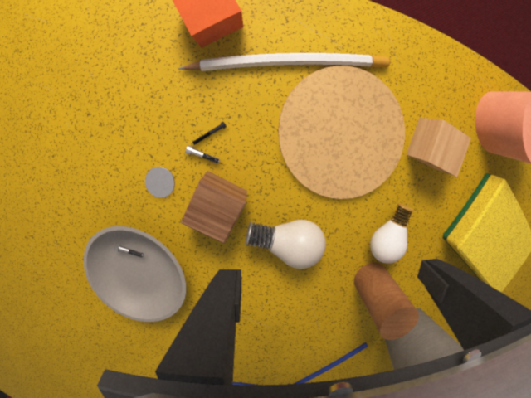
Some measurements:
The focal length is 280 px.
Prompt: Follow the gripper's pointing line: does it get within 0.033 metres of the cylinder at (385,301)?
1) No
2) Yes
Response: 1

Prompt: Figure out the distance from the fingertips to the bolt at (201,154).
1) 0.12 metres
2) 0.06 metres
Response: 1

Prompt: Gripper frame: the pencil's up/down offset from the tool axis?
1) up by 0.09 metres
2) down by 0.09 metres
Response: 1

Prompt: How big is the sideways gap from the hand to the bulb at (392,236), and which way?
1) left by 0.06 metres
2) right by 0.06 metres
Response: 2

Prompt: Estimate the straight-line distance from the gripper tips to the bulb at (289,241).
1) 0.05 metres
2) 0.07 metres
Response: 2

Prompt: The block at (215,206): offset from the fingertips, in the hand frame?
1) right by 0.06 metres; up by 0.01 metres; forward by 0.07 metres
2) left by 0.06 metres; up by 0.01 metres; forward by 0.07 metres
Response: 2

